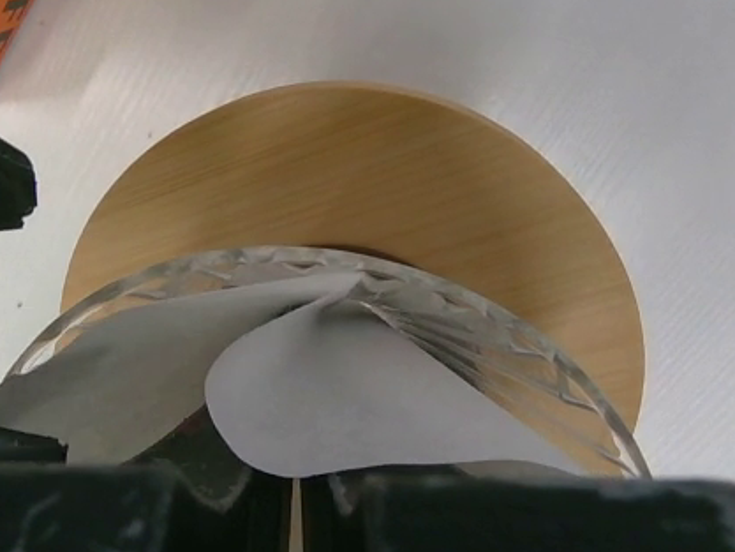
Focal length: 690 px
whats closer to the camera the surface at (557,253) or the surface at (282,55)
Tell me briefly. The nearer one is the surface at (557,253).
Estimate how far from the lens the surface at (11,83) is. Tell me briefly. Maybe 266mm.
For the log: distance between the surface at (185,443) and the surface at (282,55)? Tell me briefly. Around 204mm.
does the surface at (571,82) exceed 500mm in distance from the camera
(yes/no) No.
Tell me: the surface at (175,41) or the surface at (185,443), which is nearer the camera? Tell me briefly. The closer one is the surface at (185,443).
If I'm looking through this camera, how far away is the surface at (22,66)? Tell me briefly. 263mm from the camera.
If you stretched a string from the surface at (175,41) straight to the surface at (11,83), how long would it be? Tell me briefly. Somewhere around 72mm.
